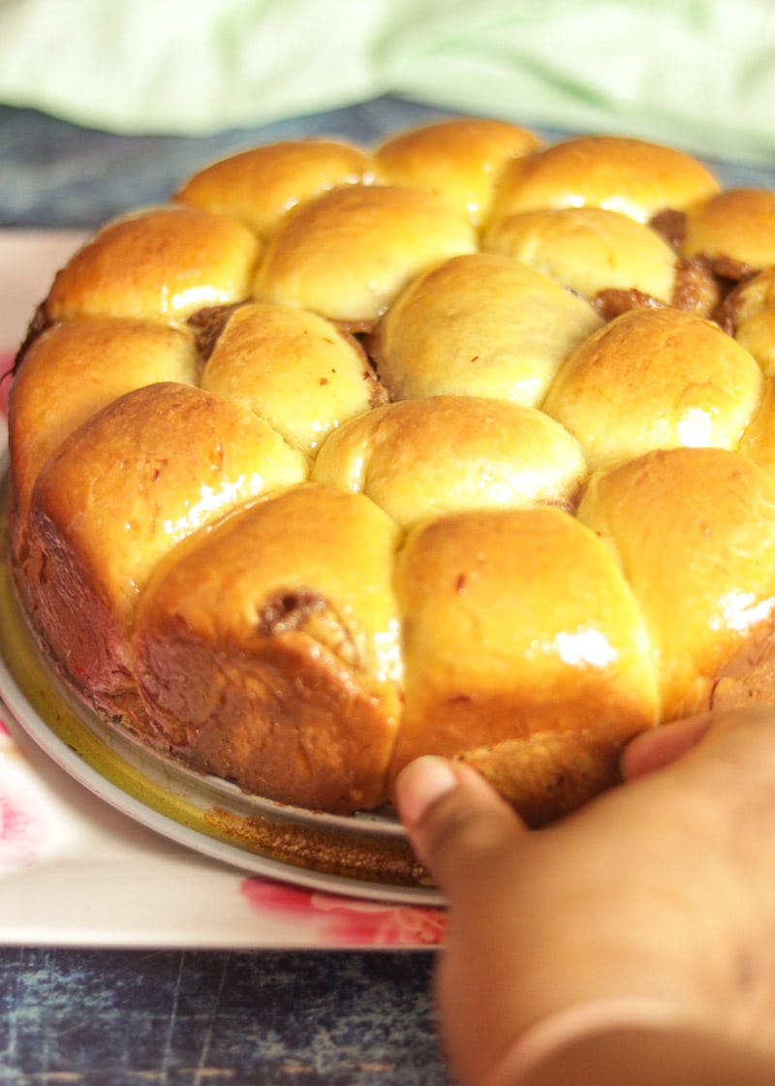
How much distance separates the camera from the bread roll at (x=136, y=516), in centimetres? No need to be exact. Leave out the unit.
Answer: 37
